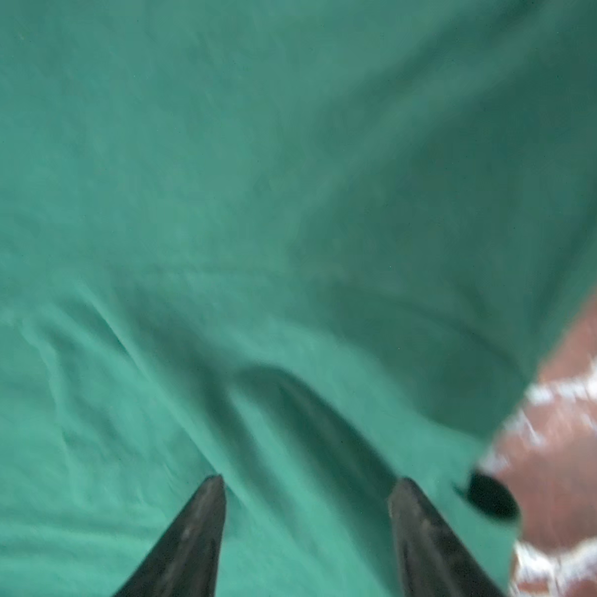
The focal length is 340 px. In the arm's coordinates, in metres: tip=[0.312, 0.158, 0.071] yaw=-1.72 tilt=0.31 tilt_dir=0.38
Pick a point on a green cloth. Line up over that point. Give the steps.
Green cloth: pixel (238, 239)
Where the gripper would land: (321, 390)
Error right in the image ≈ -0.036 m
Error up in the image ≈ 0.062 m
Image right, in the arm's axes = (cos(yaw), sin(yaw)) = (cos(-1.72), sin(-1.72)) = (-0.149, -0.989)
Image up, in the arm's axes = (-sin(yaw), cos(yaw)) = (0.989, -0.149)
Move = error right * image right + error up * image up = -0.036 * (-0.149, -0.989) + 0.062 * (0.989, -0.149) = (0.067, 0.026) m
Goal = tip + move = (0.312, 0.158) + (0.067, 0.026) = (0.379, 0.184) m
Length of the move = sqrt(0.067^2 + 0.026^2) = 0.072 m
Lined up already (within 0.02 m)? 0.072 >= 0.02, so no
